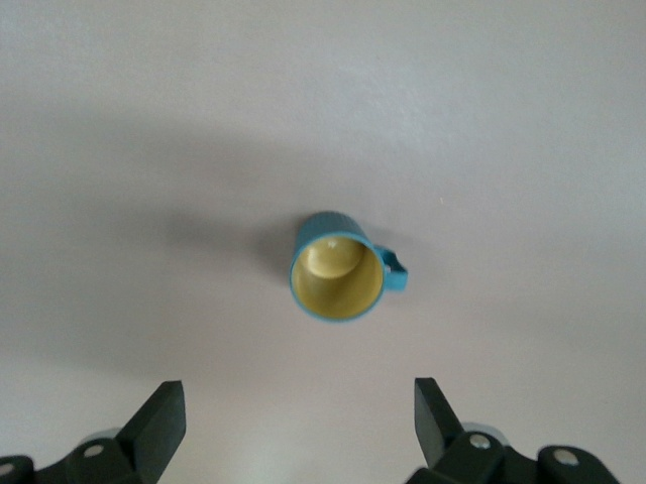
the cup forward separation from fingertips along the gripper's axis: 10 inches
the cup left/right of gripper: right
